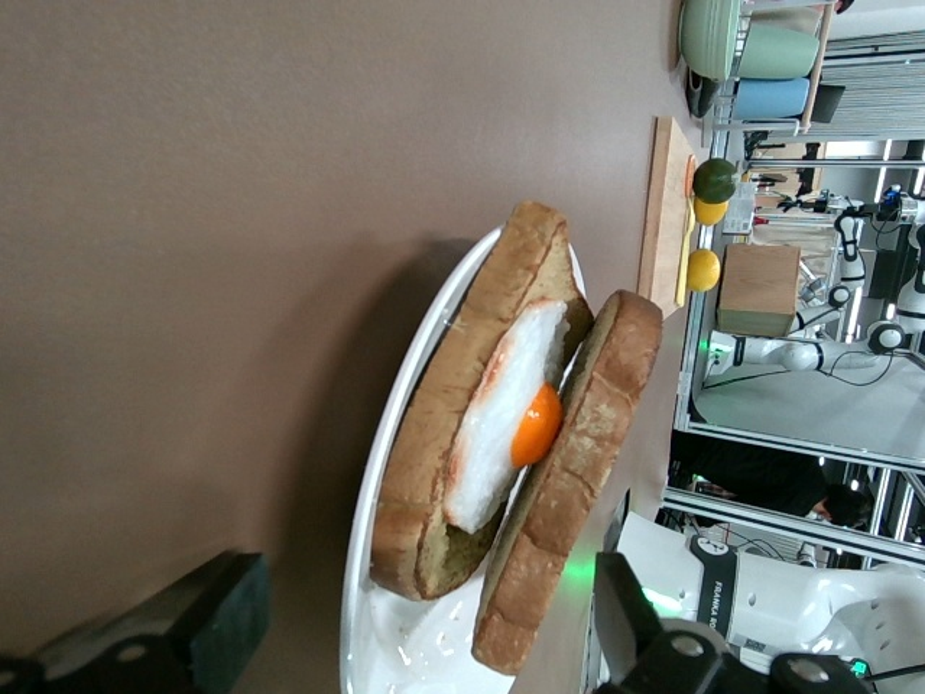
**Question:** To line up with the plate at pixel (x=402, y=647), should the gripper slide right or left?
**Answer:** Left

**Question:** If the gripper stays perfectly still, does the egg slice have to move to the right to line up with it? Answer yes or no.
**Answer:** No

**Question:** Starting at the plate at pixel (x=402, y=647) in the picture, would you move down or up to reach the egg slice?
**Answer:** Up

